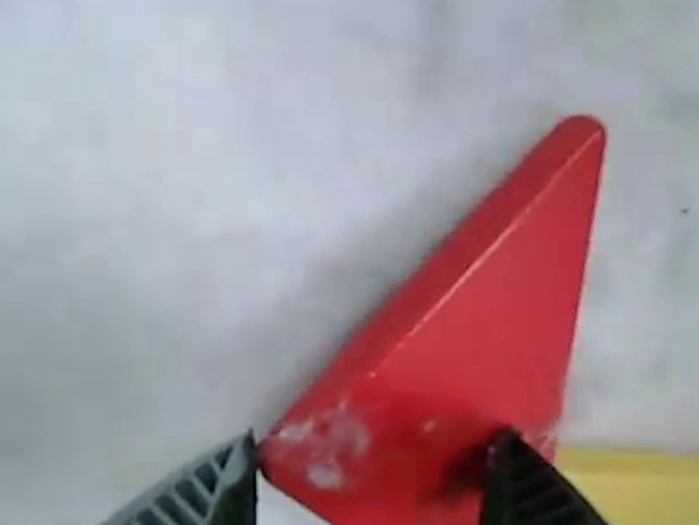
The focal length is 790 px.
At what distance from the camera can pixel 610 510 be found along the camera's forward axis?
13.7 cm

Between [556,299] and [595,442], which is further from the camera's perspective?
[595,442]

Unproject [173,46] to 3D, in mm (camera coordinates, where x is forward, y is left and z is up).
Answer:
(112, 25, 30)

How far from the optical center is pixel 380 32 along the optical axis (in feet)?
0.372

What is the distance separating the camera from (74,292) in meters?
0.124

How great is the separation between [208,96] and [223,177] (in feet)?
0.039

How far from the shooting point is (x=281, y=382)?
131 mm

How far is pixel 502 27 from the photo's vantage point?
11.4cm

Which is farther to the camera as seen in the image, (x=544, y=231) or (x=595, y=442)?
(x=595, y=442)

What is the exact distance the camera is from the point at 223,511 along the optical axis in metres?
0.104

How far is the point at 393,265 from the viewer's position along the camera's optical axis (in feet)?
0.410

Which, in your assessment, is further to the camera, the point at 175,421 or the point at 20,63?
the point at 175,421

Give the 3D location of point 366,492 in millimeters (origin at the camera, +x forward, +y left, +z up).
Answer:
(118, -3, -35)

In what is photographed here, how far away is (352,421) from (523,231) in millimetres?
36

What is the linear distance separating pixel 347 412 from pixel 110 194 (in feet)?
0.160

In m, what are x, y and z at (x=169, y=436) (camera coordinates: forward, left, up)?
(0.133, 0.031, -0.030)

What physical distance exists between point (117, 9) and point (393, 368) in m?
0.063

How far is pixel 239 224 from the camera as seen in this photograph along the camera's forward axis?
0.398 feet

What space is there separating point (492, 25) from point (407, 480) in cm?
6.7

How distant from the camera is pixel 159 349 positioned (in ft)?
0.420

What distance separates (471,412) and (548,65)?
0.051m
